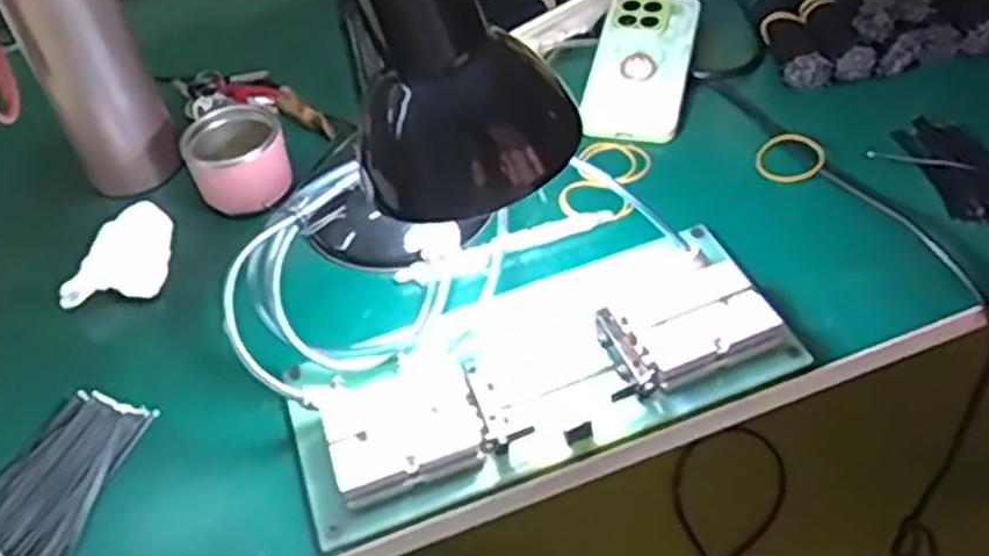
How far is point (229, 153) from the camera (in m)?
0.63
